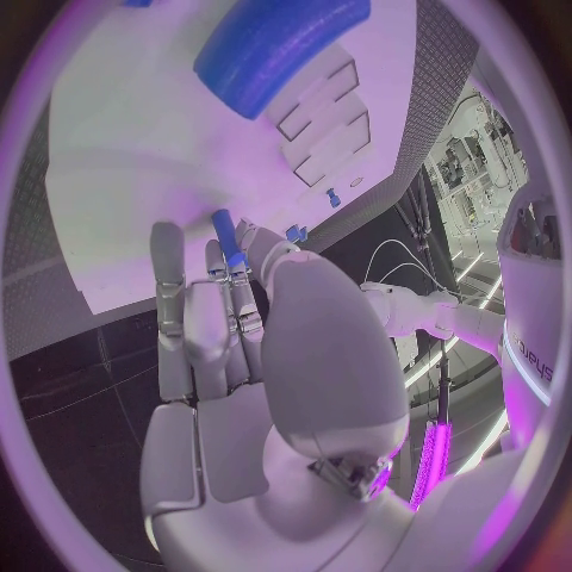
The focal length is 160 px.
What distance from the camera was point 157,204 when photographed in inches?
3.62

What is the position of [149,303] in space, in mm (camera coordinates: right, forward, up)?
(-241, 239, -27)

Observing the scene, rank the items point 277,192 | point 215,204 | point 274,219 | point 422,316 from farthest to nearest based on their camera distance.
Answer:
point 422,316 > point 274,219 > point 277,192 > point 215,204

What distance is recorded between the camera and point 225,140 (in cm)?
8.2

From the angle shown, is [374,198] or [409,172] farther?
[374,198]

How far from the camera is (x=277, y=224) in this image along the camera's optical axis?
23.1 cm

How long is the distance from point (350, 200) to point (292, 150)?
23.8cm

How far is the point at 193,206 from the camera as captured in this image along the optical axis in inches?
4.65

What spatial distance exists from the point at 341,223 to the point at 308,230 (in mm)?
164

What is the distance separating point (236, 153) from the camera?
9.5 cm

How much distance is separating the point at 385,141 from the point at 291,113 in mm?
151

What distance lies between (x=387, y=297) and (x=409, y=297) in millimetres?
81

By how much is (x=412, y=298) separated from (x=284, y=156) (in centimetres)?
42.8

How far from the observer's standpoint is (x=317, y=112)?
7.6 cm

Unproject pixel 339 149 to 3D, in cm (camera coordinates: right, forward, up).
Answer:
(4.8, 10.8, 8.9)

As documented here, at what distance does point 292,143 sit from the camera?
0.094 meters

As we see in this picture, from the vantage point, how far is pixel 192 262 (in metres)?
0.203

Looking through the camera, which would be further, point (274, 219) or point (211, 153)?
point (274, 219)

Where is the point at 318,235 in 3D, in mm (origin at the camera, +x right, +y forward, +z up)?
(114, 451, 117)

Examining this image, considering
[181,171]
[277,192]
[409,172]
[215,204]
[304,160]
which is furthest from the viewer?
[409,172]

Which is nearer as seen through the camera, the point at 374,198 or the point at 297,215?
the point at 297,215

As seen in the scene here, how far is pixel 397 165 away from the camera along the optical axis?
0.719 feet
